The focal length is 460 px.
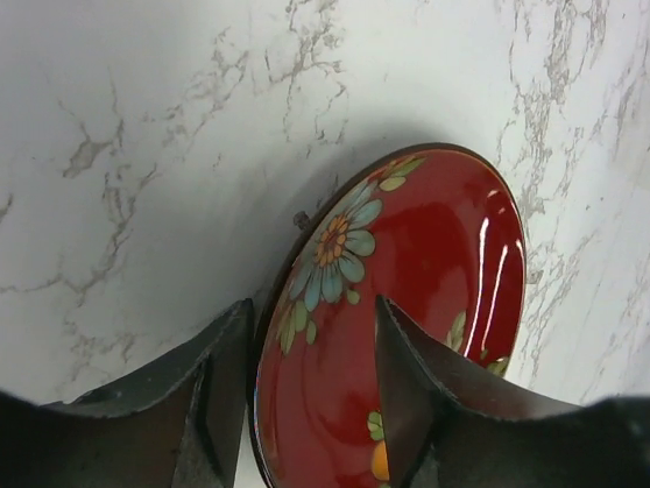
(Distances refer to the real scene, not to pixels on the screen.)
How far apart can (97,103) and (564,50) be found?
23.6 centimetres

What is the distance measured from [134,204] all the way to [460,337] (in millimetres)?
166

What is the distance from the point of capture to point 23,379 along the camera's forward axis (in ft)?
0.37

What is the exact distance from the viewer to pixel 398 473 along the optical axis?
0.10m

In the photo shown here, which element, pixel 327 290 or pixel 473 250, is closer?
pixel 327 290

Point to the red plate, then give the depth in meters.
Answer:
(426, 252), 0.194 meters

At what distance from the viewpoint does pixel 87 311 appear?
4.73 inches

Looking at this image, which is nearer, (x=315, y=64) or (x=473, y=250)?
(x=315, y=64)

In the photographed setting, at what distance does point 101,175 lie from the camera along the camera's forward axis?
0.12m

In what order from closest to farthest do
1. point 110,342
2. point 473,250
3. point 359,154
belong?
1. point 110,342
2. point 359,154
3. point 473,250

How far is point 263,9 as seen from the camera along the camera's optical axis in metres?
0.13

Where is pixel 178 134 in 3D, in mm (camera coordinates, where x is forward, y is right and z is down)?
(125, -40, -30)

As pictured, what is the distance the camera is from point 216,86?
0.13 metres

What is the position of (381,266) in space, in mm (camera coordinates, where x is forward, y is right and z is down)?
(179, 22, 9)

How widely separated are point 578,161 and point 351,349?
203mm

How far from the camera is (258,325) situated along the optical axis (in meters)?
0.16

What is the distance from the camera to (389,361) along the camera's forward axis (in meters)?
0.12

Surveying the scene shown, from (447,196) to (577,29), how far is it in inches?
5.42
